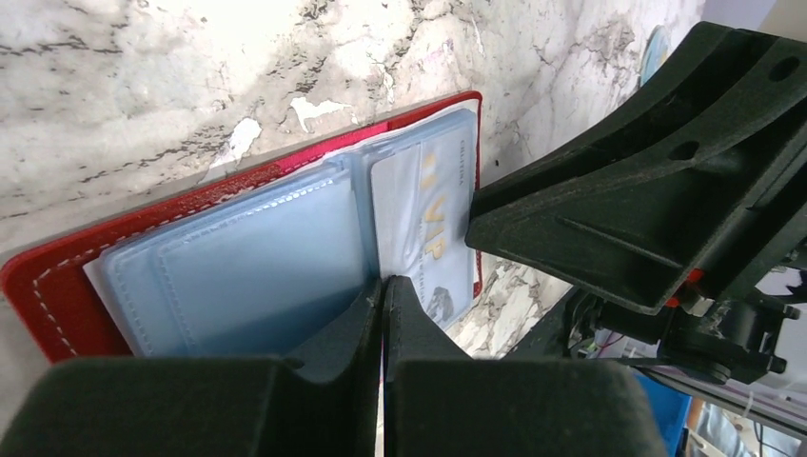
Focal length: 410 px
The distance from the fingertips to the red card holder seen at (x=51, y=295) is 9.4 cm.
